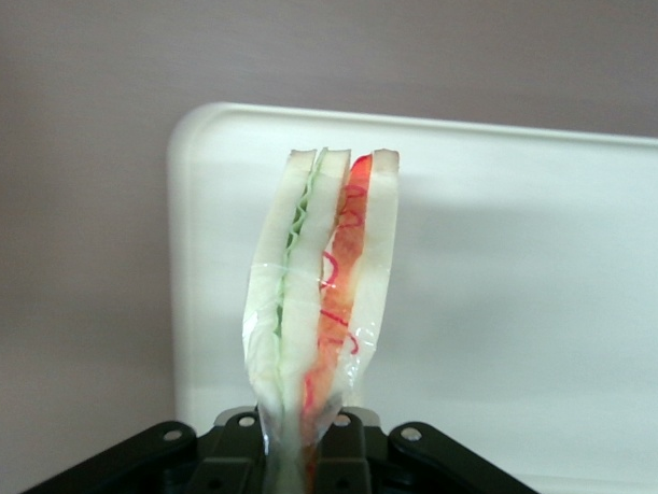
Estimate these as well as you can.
> How far off is the point at (443, 370) from whoever took this picture in cm?
28.7 cm
> Report the depth value at the sandwich at (318, 304). In cm, please.
12.8 cm
> Which one's further back, the point at (275, 347) or the point at (293, 113)?
The point at (293, 113)
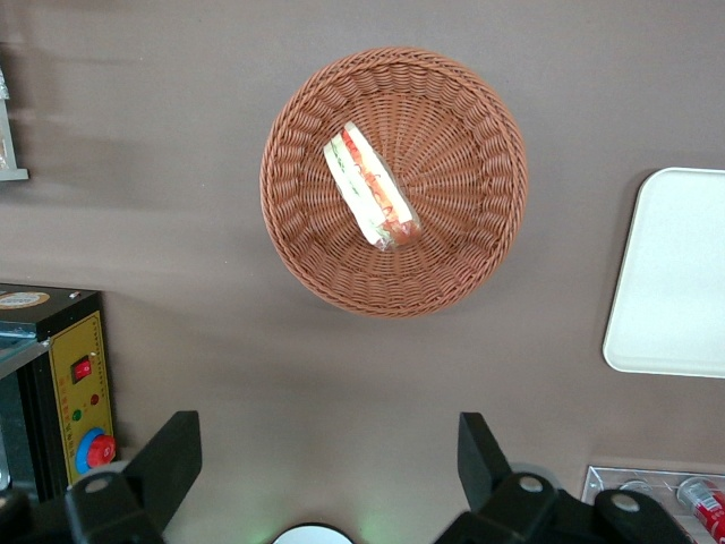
> How far off is the brown table at (136, 307) from whoever took this picture in cm?
59.2 cm
> Report the depth value at the sandwich at (372, 189). In cm, please.
43.5 cm
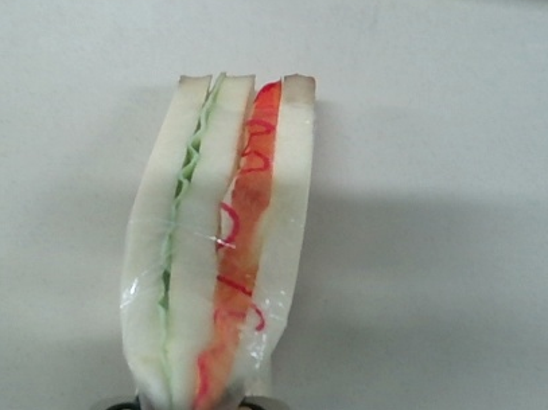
> How far off is the tray at (478, 214) from whoever took this picture in cm?
22.6 cm
> Report the depth value at the sandwich at (222, 268). In cm, please.
12.8 cm
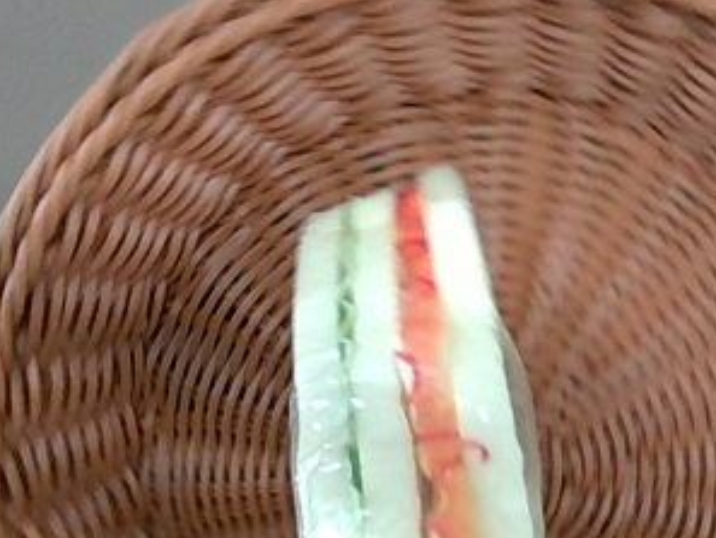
> How far off is the point at (659, 406) from whoever took this picture in cm?
26.8 cm
> Report the depth value at the point at (427, 194). In cm, please.
25.0 cm
